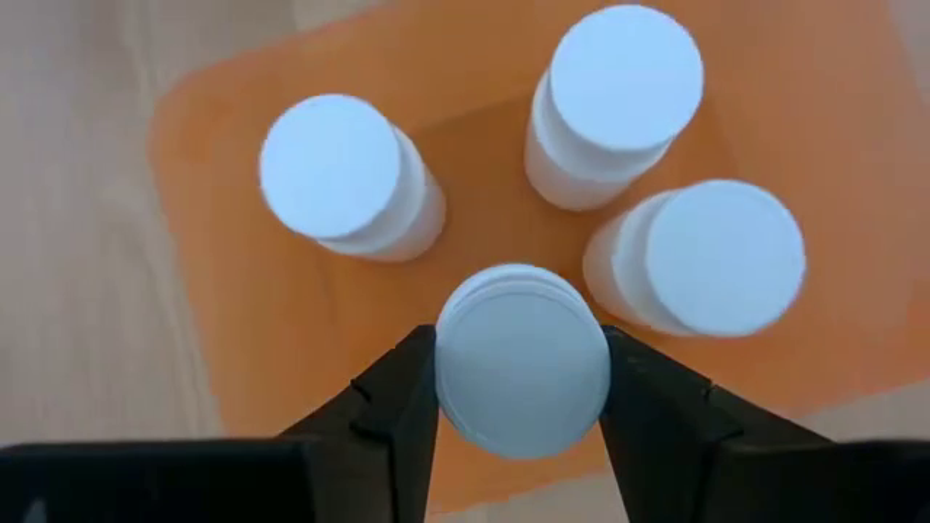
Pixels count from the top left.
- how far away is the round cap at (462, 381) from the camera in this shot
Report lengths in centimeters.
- 8.7 cm.
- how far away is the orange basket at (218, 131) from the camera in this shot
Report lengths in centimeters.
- 20.0 cm.
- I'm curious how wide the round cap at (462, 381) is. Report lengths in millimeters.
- 33 mm.
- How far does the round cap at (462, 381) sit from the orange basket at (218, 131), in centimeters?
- 17.2 cm.
